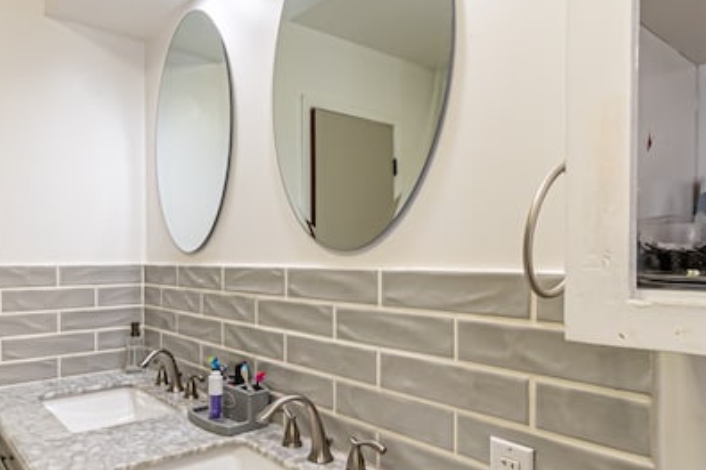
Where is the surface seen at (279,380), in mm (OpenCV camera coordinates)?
(-185, 357, 1183)

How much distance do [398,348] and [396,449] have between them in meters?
0.19

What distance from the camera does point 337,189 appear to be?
1113mm

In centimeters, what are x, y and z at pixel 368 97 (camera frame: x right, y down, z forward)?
(2, -28, 107)

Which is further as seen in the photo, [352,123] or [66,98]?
[66,98]

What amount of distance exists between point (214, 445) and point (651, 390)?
0.82m

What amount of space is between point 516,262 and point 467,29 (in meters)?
0.40

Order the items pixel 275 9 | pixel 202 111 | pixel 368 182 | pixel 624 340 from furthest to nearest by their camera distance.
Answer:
pixel 202 111, pixel 275 9, pixel 368 182, pixel 624 340

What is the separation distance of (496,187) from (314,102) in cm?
52

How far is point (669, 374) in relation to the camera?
0.67 m

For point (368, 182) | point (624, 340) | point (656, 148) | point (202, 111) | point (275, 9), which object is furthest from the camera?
point (202, 111)

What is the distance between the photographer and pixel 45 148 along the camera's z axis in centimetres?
161

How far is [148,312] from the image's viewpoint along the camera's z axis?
175 centimetres

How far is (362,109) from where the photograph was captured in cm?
108

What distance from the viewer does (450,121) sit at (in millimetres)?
916

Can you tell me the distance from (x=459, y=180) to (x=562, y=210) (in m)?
0.18

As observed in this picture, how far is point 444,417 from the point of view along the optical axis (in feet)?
2.84

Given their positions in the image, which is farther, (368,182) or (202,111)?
(202,111)

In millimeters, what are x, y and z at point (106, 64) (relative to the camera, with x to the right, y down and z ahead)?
(-912, -623, 1773)

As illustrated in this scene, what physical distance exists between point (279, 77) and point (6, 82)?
100cm

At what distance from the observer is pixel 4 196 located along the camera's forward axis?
1513mm

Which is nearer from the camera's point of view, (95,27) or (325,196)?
(325,196)

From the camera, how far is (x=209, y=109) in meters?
1.51
